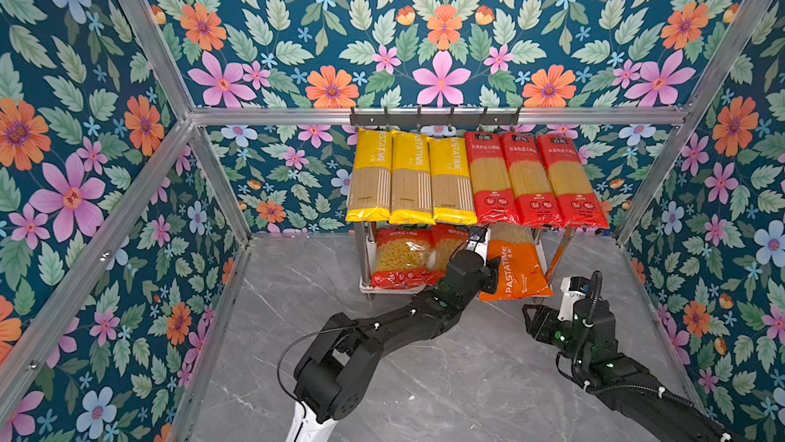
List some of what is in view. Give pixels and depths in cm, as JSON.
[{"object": "white two-tier shelf", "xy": [365, 286], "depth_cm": 103.0}, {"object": "metal hook rail", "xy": [451, 120], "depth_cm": 93.3}]
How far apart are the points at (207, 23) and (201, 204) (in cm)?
43.5
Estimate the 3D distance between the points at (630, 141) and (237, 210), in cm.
111.0
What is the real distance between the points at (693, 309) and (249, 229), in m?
1.267
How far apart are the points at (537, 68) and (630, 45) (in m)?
0.193
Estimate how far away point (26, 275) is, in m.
0.583
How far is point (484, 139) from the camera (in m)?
0.903
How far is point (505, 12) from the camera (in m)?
0.786
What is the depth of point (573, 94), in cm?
92.4
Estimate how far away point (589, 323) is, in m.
0.643
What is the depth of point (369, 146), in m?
0.894
